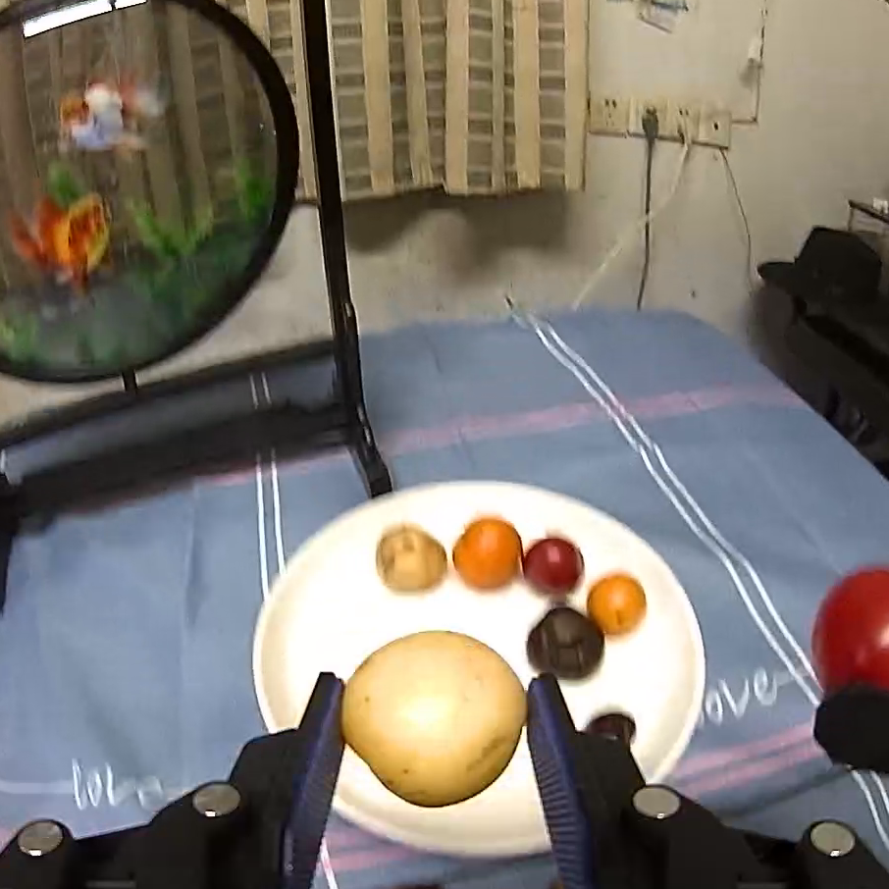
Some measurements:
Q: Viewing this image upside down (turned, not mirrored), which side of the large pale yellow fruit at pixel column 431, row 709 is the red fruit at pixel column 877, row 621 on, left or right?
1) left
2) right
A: 1
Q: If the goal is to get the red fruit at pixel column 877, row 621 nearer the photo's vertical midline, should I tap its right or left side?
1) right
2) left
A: 1
